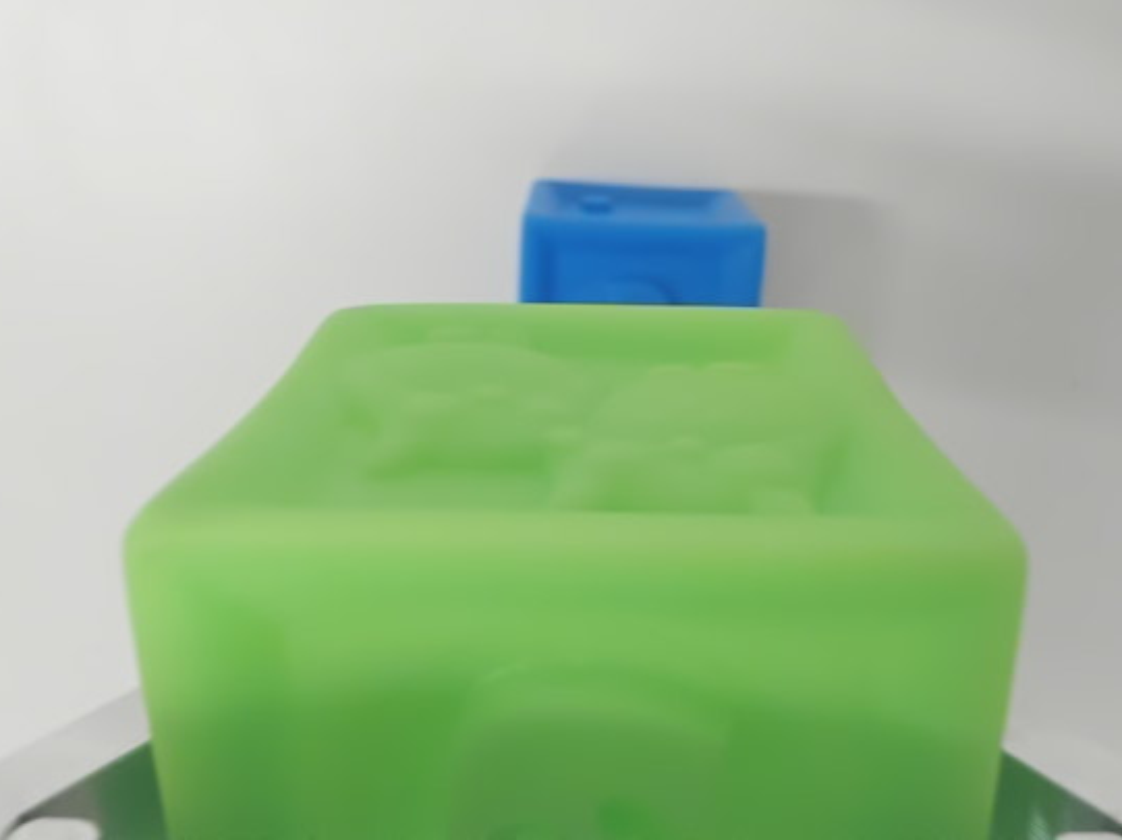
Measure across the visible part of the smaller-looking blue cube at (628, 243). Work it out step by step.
Actual size ≈ 5.3 cm
Edge pixels: (522, 241), (765, 246)
Size in pixels = √((765 - 522)² + (246 - 241)²) = 243 px
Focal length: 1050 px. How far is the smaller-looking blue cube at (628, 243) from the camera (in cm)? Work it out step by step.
Depth = focal length × actual size / size in pixels = 1050 × 5.3 / 243 = 22.9 cm
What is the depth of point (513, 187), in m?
0.276
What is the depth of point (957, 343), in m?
0.288
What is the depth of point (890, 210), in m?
0.277
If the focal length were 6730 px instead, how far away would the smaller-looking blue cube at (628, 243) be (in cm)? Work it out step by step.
Depth = focal length × actual size / size in pixels = 6730 × 5.3 / 243 = 146.8 cm
